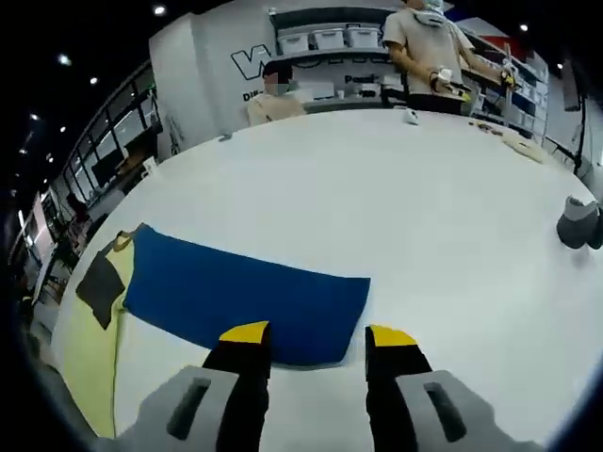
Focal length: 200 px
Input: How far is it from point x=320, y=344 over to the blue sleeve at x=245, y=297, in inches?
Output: 3.4 inches.
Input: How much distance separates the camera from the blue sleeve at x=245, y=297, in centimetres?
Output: 18.1 centimetres.
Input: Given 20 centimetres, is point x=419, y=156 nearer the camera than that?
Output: No.
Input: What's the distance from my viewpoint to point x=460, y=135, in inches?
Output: 17.9 inches.
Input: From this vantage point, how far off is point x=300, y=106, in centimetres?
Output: 133.6 centimetres.
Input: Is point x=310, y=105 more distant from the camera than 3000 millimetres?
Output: No.
